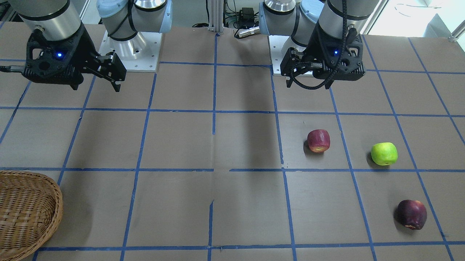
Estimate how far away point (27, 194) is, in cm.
77.0
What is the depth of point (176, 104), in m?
0.982
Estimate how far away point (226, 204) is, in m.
0.798
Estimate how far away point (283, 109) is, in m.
0.991
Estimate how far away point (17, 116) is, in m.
0.917
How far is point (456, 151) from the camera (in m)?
0.935
